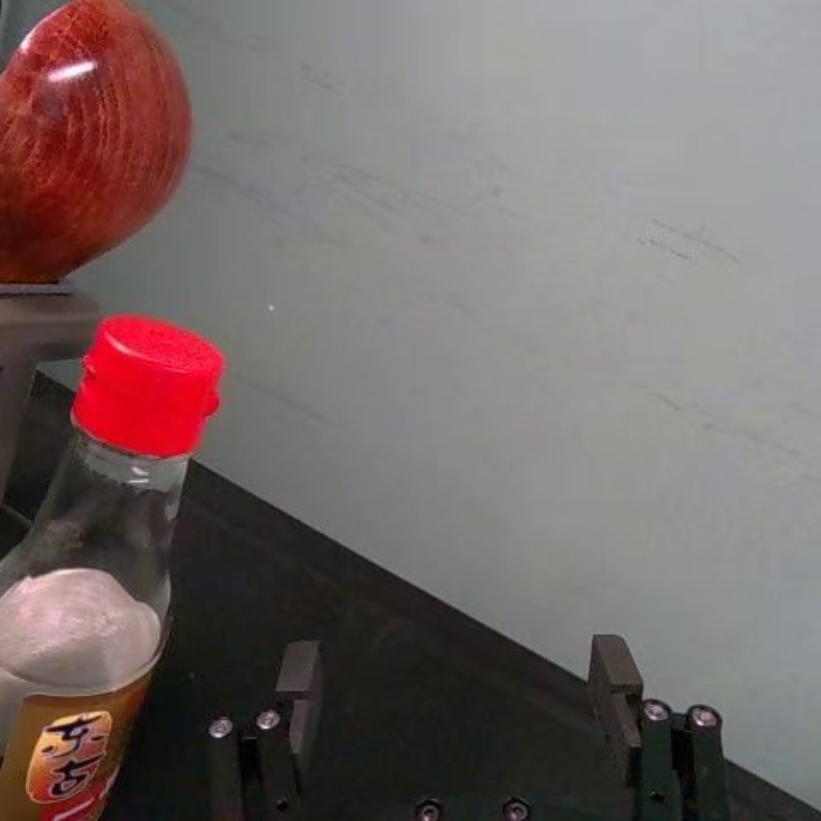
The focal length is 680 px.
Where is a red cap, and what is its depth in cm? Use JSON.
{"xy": [146, 397], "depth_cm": 14.7}
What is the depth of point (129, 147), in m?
0.158
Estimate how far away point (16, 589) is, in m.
0.165
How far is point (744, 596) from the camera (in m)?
0.675
